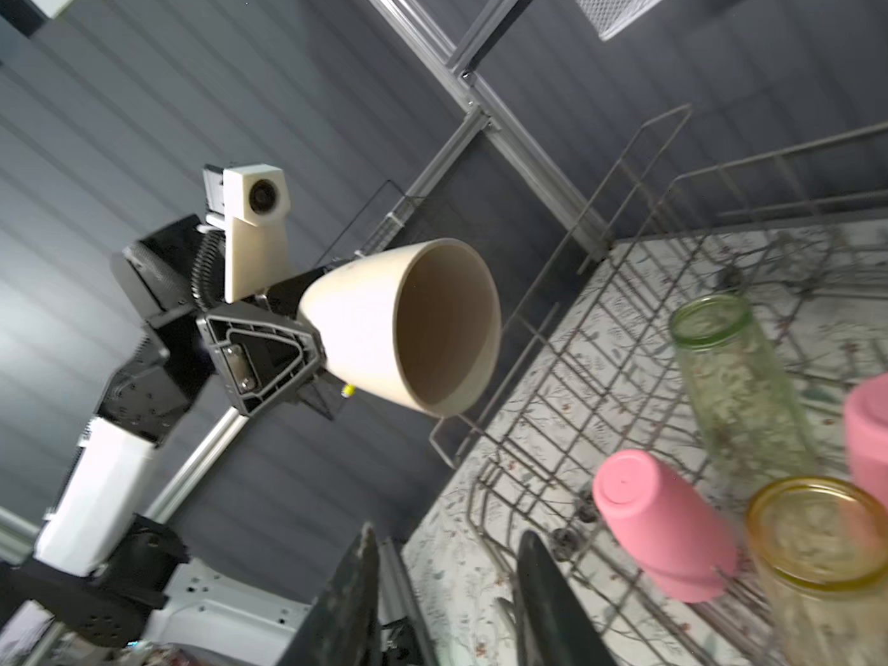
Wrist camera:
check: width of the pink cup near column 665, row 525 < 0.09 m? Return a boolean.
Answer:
true
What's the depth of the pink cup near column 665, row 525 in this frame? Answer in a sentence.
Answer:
The distance from the camera to the pink cup near column 665, row 525 is 0.320 m.
